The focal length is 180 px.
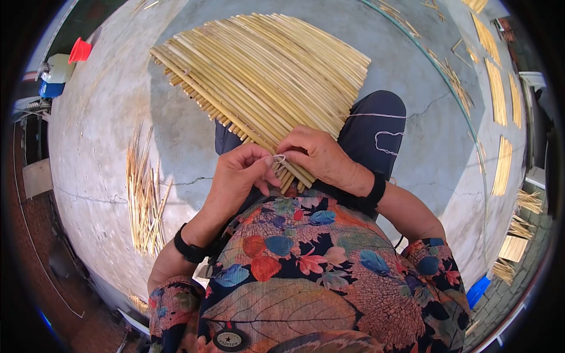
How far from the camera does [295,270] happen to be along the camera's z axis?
179mm

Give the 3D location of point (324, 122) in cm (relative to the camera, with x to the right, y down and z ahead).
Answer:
(8.8, -11.3, 37.0)

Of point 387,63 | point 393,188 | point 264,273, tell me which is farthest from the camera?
point 387,63

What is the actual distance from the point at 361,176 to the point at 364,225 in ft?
0.242

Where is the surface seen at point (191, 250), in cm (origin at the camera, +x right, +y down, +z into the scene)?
(-13.7, 11.5, 23.1)

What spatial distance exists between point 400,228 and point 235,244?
0.269 meters

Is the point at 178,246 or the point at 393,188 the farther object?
the point at 393,188

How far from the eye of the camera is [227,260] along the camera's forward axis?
0.204 m

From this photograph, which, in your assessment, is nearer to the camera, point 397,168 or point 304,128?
point 304,128

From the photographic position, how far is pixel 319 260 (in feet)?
0.628

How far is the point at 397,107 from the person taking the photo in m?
0.291

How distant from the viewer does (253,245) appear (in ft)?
0.688

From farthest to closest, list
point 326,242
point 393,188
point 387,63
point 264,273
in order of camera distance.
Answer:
point 387,63
point 393,188
point 326,242
point 264,273

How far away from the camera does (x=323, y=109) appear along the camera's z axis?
377mm

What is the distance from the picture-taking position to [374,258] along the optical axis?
183mm

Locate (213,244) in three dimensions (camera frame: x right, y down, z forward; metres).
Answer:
(-0.115, 0.115, 0.267)

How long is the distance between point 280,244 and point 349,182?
0.132 metres

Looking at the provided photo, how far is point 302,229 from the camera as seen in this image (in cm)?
24.1

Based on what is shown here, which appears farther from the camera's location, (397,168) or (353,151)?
(397,168)

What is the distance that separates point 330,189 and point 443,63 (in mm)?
1040

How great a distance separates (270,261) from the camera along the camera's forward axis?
7.42 inches

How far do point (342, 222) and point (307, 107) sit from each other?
23.6cm

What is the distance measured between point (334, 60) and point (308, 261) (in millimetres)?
546
